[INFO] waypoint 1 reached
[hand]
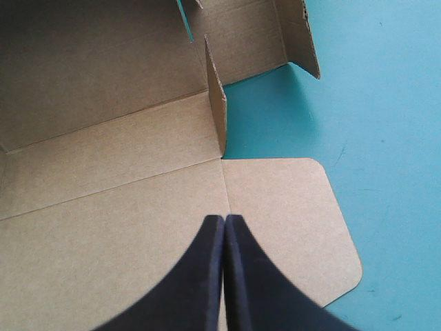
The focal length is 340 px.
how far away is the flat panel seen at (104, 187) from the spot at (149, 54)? 0.165m
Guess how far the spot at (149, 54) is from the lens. 0.409m
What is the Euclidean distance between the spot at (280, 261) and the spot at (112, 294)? 0.157m
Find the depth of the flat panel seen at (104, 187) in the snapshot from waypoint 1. 0.385m
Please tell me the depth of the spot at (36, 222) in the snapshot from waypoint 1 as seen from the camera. 0.385m
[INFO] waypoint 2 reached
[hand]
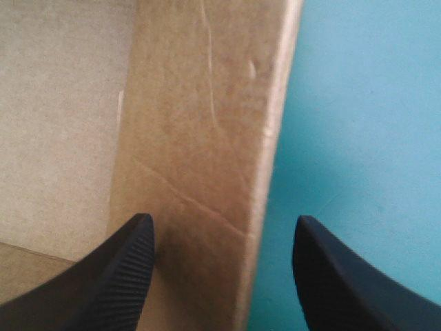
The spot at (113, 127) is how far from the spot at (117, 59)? 0.039m
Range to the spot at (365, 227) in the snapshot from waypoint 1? 0.290m
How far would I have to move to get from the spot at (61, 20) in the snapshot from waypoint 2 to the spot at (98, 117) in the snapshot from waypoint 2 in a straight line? 0.059m
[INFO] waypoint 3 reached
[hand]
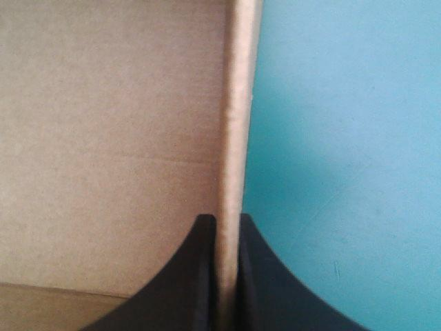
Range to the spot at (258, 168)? 0.176m
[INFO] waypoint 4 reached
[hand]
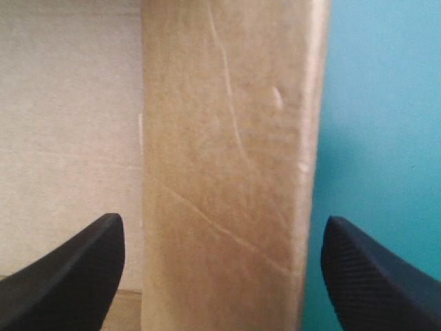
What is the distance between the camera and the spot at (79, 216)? 0.209m
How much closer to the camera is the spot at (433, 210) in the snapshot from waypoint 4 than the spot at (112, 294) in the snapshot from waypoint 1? 0.138m
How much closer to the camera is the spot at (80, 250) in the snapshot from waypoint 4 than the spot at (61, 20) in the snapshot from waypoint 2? 0.110m
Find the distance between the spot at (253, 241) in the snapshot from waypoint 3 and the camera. 0.097m
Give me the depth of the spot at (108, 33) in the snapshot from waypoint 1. 0.394m
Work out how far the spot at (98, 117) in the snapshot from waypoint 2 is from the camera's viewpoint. 0.202m
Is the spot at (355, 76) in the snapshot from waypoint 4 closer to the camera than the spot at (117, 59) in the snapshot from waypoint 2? yes
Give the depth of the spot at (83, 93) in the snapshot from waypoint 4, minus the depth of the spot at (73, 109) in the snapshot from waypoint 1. -0.245m
